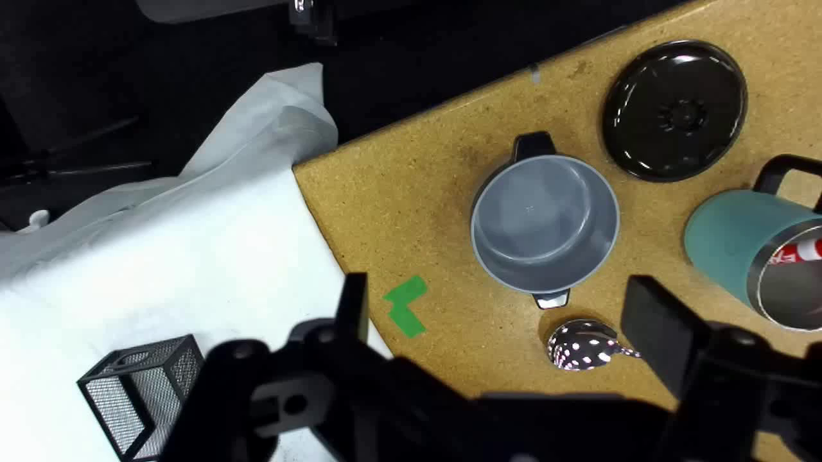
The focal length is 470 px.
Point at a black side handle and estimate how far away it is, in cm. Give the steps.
Pixel: (532, 143)
Edges: (513, 149), (552, 141)
Span in the image = sqrt((552 - 513)^2 + (149 - 141)^2) = 40 px
Physical span: about 3.1 cm
Distance from the camera = focal length * physical span / span in the image = 470 * 3.1 / 40 = 36.4 cm
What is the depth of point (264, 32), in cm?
110.5
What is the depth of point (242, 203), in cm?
47.1
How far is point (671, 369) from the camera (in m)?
0.133
